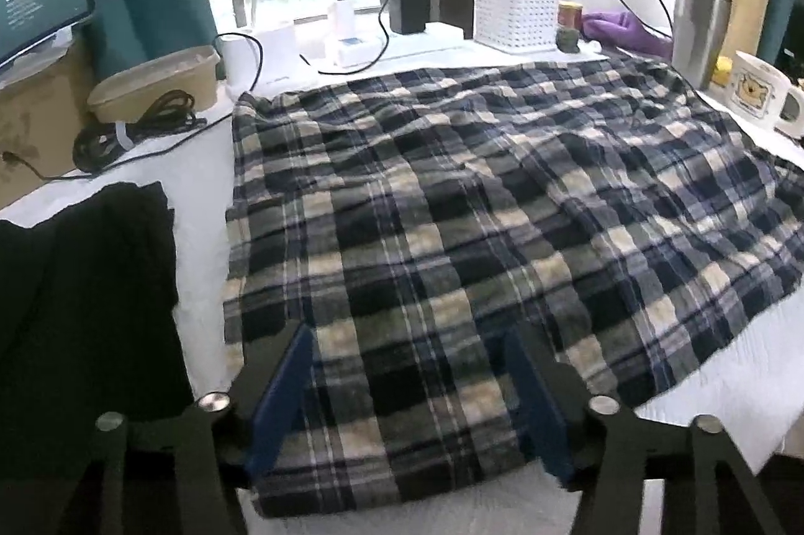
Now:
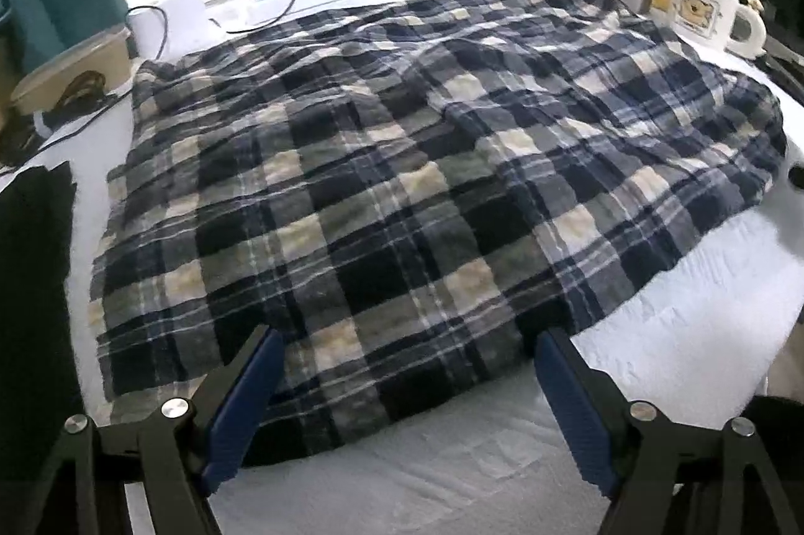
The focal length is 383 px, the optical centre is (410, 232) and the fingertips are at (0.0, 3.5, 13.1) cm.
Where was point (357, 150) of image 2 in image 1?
[491, 232]
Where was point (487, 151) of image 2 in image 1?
[600, 248]
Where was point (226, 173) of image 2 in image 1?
[368, 238]
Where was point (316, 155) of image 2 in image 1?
[455, 233]
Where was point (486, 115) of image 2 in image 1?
[598, 213]
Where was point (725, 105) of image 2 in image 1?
[775, 198]
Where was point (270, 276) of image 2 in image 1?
[423, 341]
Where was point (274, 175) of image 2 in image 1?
[417, 246]
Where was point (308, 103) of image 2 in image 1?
[439, 178]
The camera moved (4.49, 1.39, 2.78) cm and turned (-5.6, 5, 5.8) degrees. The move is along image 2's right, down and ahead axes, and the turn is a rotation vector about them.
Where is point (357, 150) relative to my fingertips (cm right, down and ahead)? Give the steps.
In image 1: (491, 232)
Lens distortion: small
Corrected for the turn = (491, 232) rotated by (5.6, -5, -5.8) degrees = (455, 188)
Parallax in x = 455 - 357 = 98 px
Pixels from centre = 455 - 410 = 45 px
Depth = (focal length × move right - pixels from centre × move ahead) / parallax = (383 × 4.49 - 45 × 2.78) / 98 = (1719.67 - 125.1) / 98 = 1594.57 / 98 = 16.3 cm
Right of the camera = (x - centre x) × depth / focal length = (357 - 410) × 16.3 / 383 = -2.3 cm
Down from the camera = (y - centre y) × depth / focal length = (150 - 232) × 16.3 / 383 = -3.5 cm
From the fingertips = (right, down, depth) - fingertips = (-2.3, -3.5, 16.3) - (0.0, 3.5, 13.1) = (-2.3, -7.0, 3.2) cm
If I closed now, would that point be between the fingertips? no
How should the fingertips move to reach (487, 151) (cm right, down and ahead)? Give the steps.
In image 1: (600, 248)
Lens distortion: too large to triangulate
Depth ≈ 14.7 cm
Right of the camera = (x - centre x) × depth / focal length = (487 - 410) × 14.7 / 383 = 3.0 cm
Down from the camera = (y - centre y) × depth / focal length = (151 - 232) × 14.7 / 383 = -3.1 cm
From the fingertips = (right, down, depth) - fingertips = (3.0, -3.1, 14.7) - (0.0, 3.5, 13.1) = (3.0, -6.6, 1.6) cm
If I closed now, would that point be between the fingertips? no
